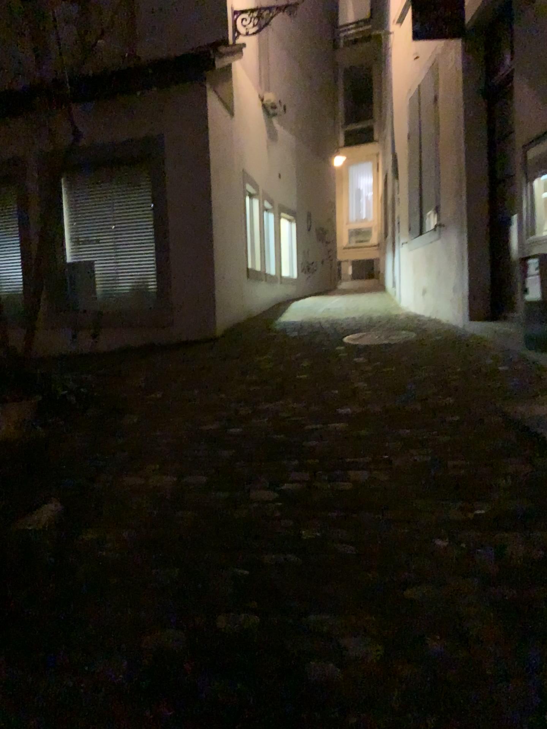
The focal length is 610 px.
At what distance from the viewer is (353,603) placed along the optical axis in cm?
174

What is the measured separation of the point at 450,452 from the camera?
2744 mm

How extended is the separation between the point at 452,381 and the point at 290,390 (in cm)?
104

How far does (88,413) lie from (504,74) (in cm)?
390

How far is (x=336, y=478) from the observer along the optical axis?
2.55 meters

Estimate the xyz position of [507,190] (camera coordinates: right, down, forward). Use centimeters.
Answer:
(179, -127, 462)

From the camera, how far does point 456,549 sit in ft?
6.50

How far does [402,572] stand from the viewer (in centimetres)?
187

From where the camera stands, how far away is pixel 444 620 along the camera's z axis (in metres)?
1.67

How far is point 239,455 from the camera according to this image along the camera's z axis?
286 centimetres

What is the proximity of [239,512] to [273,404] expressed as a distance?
4.69ft

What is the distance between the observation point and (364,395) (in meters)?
3.72

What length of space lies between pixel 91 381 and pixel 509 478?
2999mm

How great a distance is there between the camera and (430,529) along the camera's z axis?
210 cm

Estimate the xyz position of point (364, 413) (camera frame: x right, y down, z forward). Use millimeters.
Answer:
(516, 315, 3379)

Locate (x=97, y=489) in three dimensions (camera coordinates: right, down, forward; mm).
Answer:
(-733, 557, 2529)
